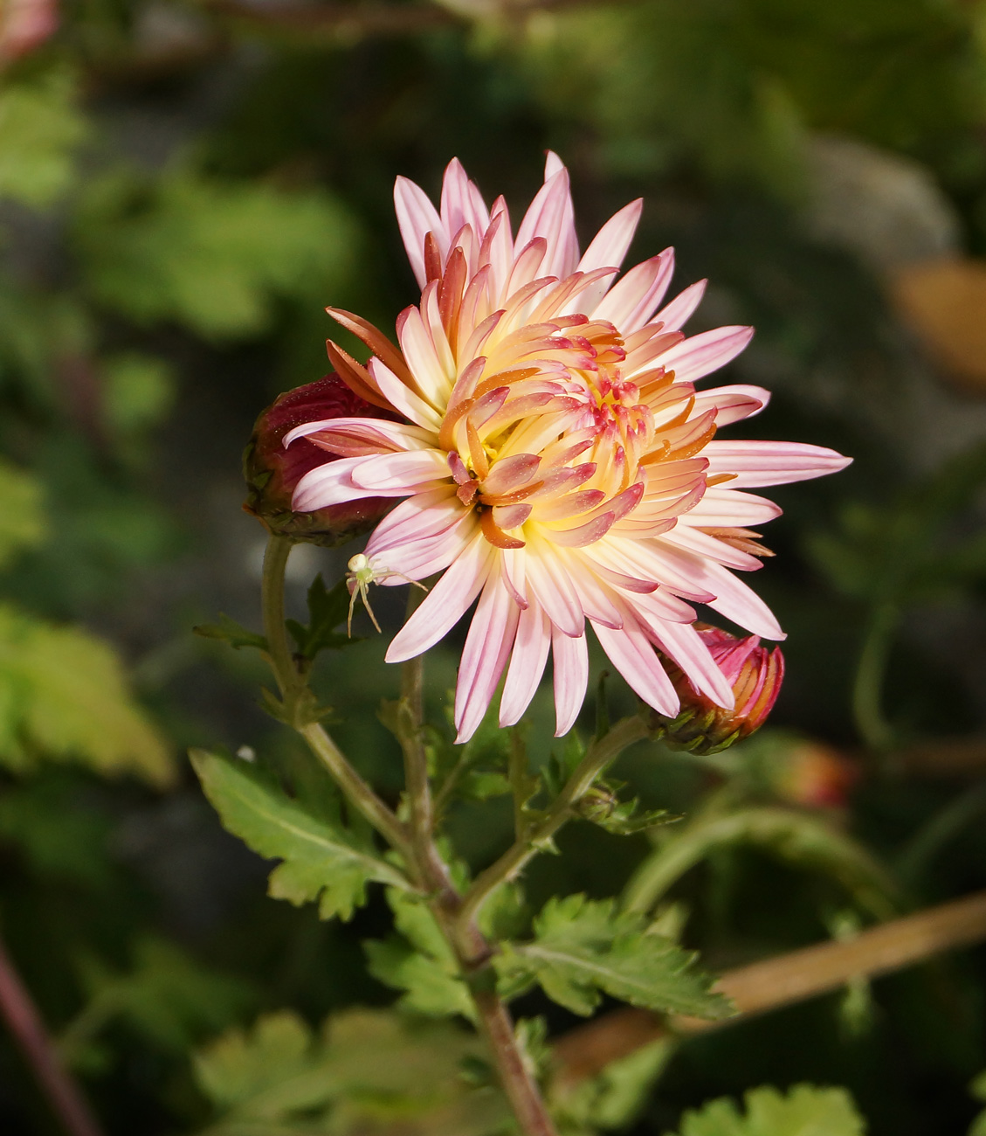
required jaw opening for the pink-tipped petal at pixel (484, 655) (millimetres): 4
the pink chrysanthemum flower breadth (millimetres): 52
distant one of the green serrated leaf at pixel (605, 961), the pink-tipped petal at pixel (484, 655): green serrated leaf
